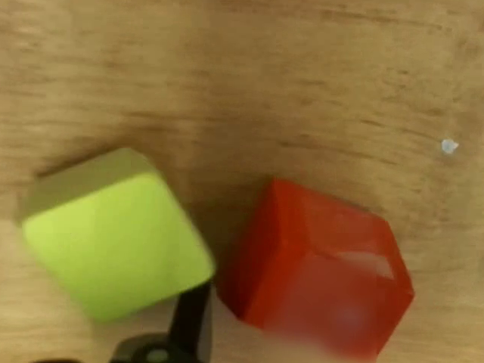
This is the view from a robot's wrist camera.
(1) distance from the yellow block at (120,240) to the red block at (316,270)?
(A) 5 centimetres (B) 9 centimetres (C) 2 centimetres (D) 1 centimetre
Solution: A
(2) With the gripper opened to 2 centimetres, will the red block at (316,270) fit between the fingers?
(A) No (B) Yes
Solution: A
